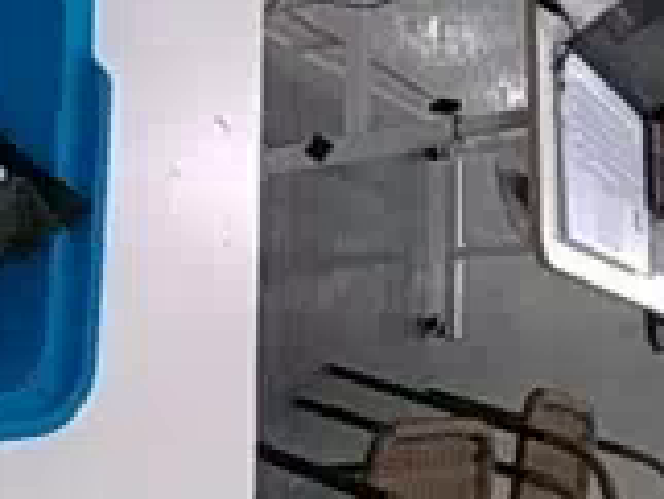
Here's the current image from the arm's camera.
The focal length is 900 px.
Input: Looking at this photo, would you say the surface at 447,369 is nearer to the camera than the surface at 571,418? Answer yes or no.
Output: no
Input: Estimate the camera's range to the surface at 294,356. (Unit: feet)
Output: 6.0 ft
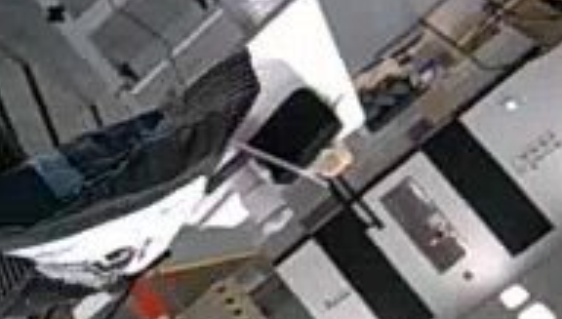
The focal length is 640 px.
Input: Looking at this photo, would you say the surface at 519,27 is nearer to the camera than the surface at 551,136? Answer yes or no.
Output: yes
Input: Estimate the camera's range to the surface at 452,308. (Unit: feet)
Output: 32.0 ft
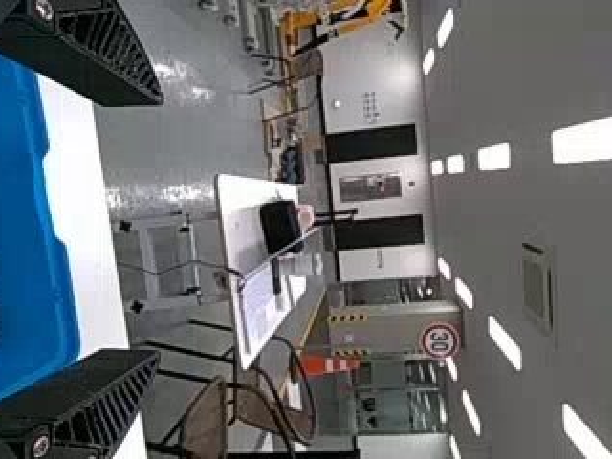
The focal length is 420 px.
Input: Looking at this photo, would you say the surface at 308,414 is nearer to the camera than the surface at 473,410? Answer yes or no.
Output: yes
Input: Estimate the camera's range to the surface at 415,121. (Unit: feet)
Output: 30.9 ft
